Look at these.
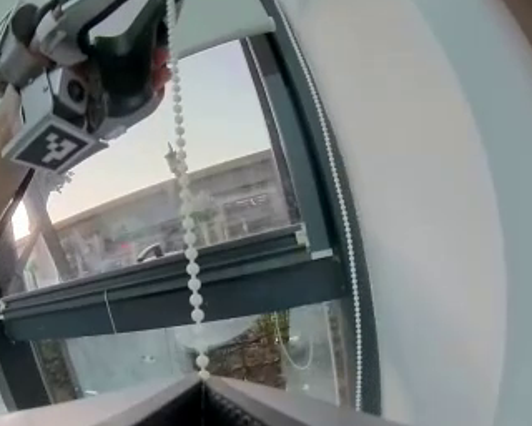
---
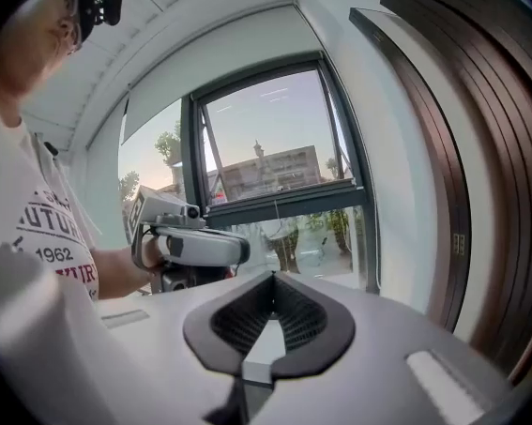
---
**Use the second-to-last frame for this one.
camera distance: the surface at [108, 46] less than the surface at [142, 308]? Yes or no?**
Yes.

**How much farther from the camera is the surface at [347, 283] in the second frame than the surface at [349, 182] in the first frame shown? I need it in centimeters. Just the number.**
39.4

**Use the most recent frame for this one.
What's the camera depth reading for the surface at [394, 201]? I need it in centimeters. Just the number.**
39.7

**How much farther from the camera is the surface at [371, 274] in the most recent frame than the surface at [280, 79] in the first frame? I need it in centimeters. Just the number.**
20.0

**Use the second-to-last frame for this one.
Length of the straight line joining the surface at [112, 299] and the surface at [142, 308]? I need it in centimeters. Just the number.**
6.8

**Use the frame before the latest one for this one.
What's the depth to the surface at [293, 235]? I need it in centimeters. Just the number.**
40.9

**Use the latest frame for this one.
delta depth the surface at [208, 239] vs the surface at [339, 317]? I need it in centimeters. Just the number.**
8.6

